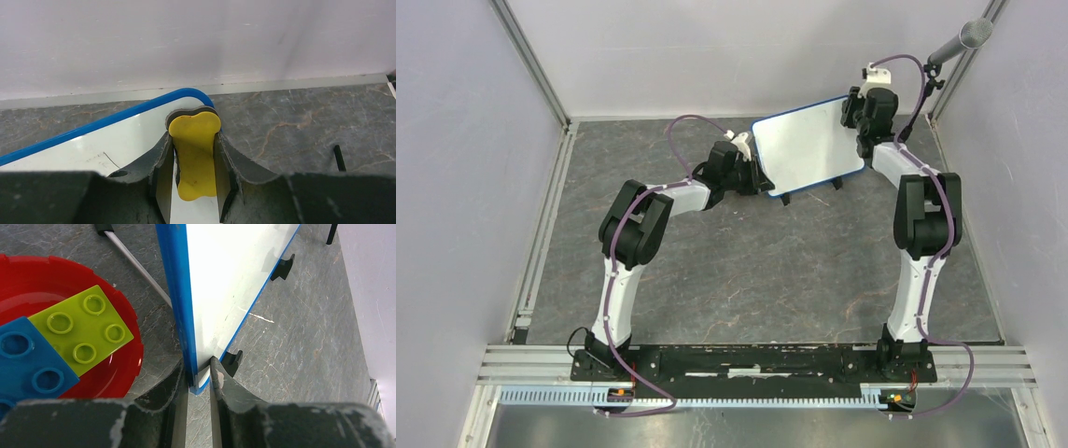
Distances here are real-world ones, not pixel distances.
Between the spot at [361, 45] and the spot at [275, 98], the distance is 13.2 cm.
From the lens, the spot at [295, 125] is about 29.7 cm away.
The distance from the yellow eraser at [193, 163] to the spot at [295, 125] is 21.7 cm.
The yellow eraser at [193, 163] is at a depth of 13.8 cm.
The actual distance between the spot at [263, 117] and the spot at [59, 42] is close to 30.2 cm.
The direct distance between the spot at [199, 63] and the spot at [391, 85] works out to 29.9 cm.
Comparing how far the spot at [59, 42] and the spot at [391, 85] are from the camera, the nearer is the spot at [59, 42].
Along the camera's viewing axis, the spot at [199, 63] is 30.4 cm out.
